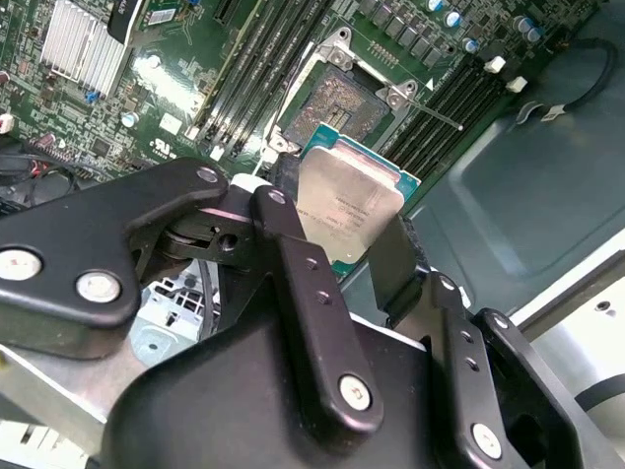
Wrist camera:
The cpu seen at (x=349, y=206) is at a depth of 14.8 centimetres.
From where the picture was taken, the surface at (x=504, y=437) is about 7.1 centimetres away.
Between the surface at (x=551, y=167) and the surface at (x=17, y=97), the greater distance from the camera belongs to the surface at (x=17, y=97).
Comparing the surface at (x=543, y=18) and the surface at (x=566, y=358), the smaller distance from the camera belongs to the surface at (x=543, y=18).
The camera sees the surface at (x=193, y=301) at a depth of 29.2 centimetres.
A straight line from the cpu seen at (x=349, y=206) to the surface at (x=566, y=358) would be 29.7 centimetres long.
